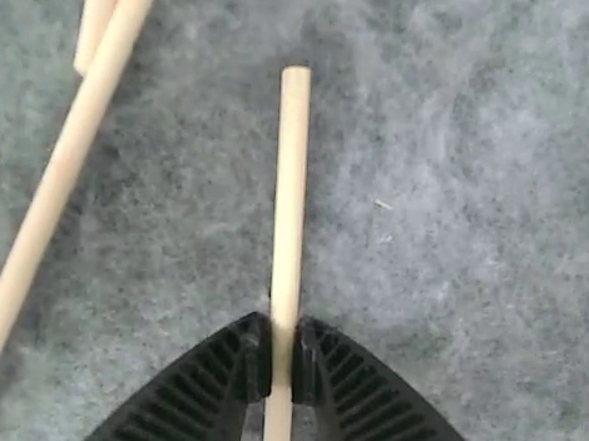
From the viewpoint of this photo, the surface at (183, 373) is eleven centimetres away.
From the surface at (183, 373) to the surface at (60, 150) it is six centimetres.
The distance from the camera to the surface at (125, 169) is fourteen centimetres.
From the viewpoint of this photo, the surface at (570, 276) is fourteen centimetres away.
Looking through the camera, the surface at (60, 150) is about thirteen centimetres away.
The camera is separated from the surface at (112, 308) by fourteen centimetres.
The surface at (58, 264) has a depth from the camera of fourteen centimetres.
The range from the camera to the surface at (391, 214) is fourteen centimetres.
